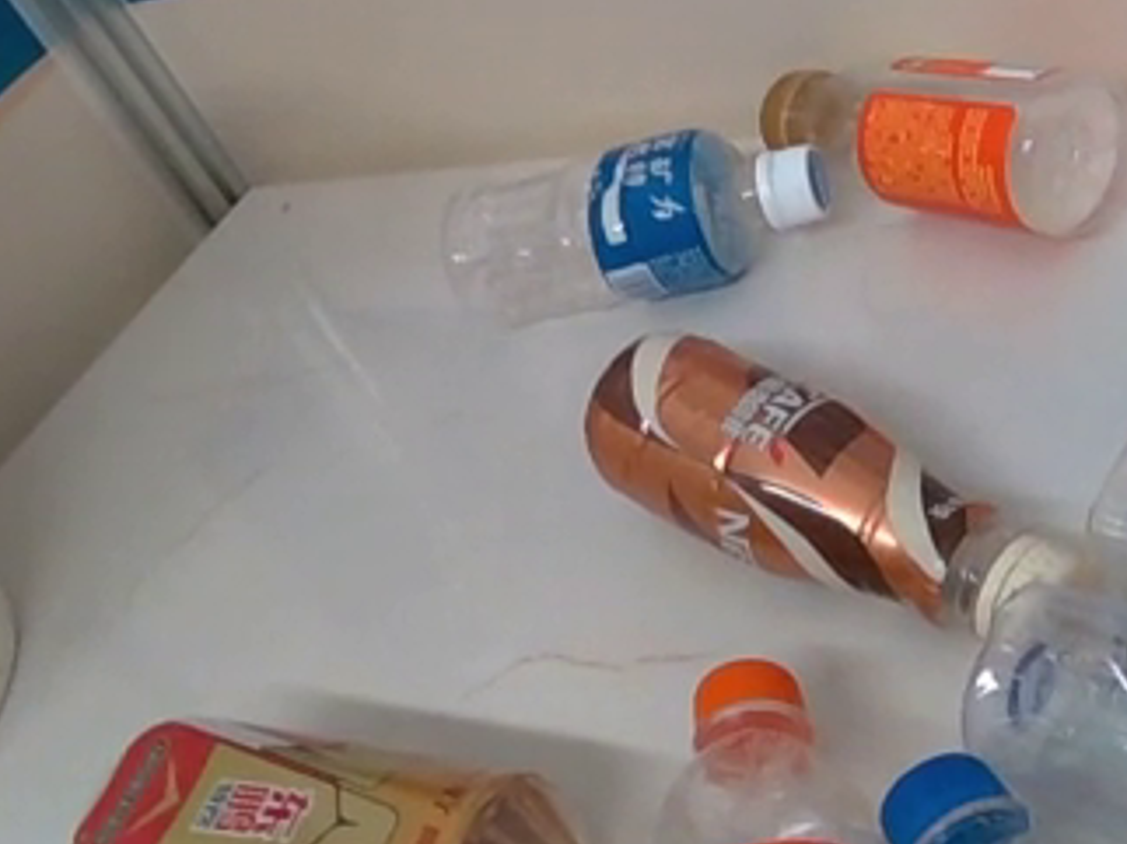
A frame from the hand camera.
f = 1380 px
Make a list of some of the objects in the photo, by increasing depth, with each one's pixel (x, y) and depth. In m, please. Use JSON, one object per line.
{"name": "large clear plastic bottle", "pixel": [1037, 152], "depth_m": 0.469}
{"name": "large clear plastic bottle", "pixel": [684, 211], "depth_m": 0.533}

